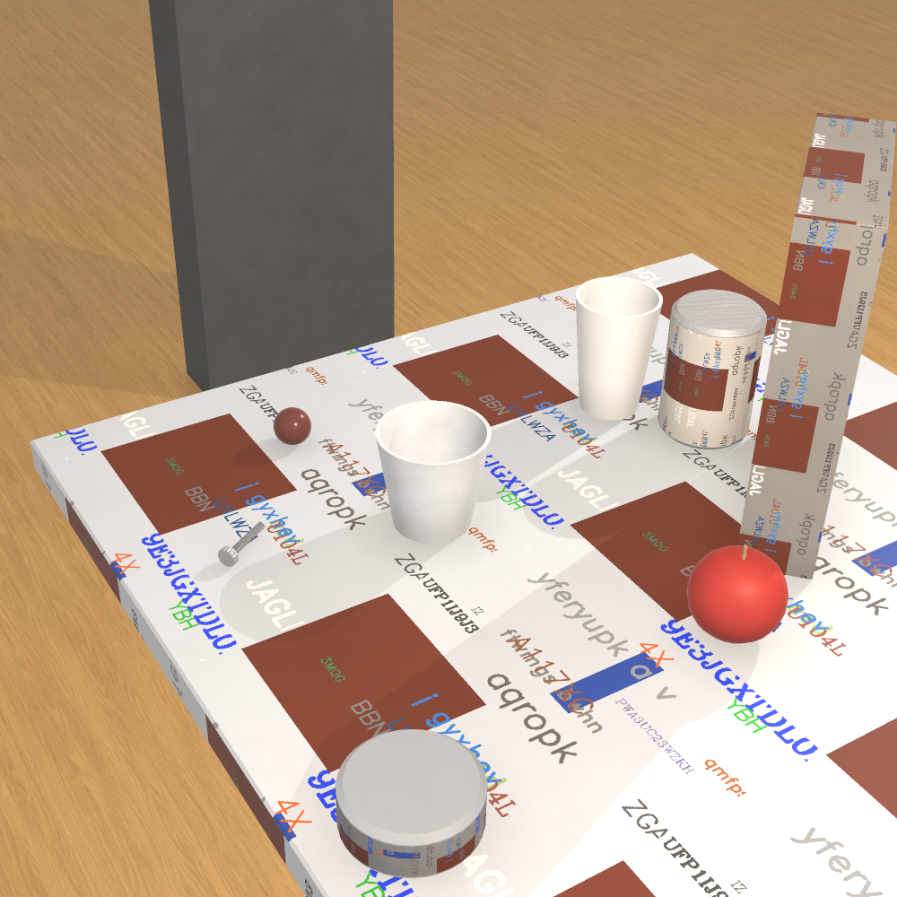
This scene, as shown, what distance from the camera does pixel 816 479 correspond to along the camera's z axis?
0.93m

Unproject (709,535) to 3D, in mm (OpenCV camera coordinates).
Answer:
(192, 64, 1016)

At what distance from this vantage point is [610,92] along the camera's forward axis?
13.098 feet

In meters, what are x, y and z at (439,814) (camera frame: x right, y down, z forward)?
(-0.005, 0.199, 0.750)

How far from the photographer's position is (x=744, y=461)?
109.7 cm

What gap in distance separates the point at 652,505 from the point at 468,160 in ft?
8.65

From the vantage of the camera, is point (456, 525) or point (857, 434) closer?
point (456, 525)

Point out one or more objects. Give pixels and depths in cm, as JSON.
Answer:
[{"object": "box", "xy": [818, 336], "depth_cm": 87.3}, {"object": "ball", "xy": [291, 426], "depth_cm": 108.4}]

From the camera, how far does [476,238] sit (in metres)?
3.18

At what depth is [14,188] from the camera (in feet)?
11.02

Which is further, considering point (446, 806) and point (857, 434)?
point (857, 434)

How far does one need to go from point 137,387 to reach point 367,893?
6.491 ft

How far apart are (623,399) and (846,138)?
0.29 metres

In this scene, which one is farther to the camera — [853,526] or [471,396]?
[471,396]

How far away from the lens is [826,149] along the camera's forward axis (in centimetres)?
92.3

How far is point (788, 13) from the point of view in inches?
183.47

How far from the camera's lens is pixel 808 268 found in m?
0.85

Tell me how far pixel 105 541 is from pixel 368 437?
0.23 metres
